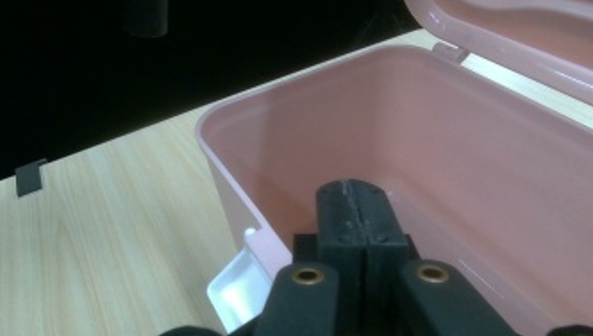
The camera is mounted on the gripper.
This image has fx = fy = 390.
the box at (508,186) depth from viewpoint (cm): 23
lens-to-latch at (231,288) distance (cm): 16
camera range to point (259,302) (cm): 15
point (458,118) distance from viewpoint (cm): 25
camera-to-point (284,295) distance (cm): 6
